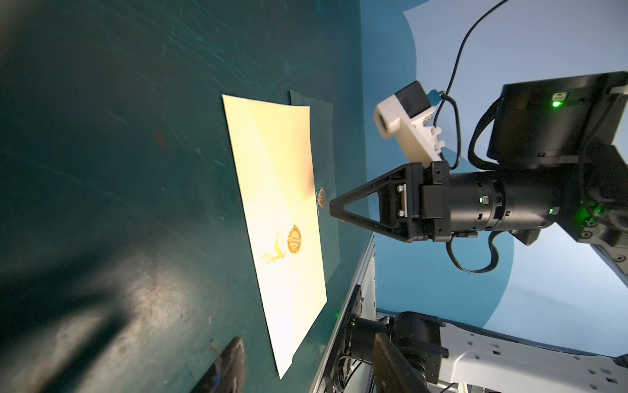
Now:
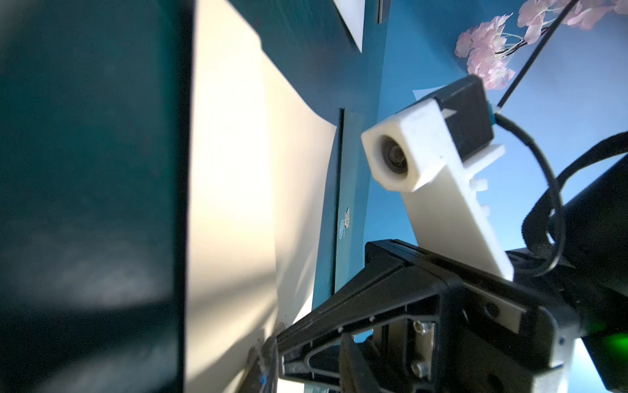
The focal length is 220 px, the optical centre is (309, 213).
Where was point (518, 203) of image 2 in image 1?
hidden
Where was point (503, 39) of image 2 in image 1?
out of view
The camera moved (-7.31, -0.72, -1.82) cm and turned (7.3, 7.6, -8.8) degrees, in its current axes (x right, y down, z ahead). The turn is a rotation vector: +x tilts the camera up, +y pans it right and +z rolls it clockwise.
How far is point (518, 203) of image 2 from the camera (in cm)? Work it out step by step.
In image 1: hidden, so can't triangulate
Depth by eye ≈ 49.5 cm
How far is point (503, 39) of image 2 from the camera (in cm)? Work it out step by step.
In image 1: out of view, so can't triangulate
Depth by eye ≈ 36.8 cm
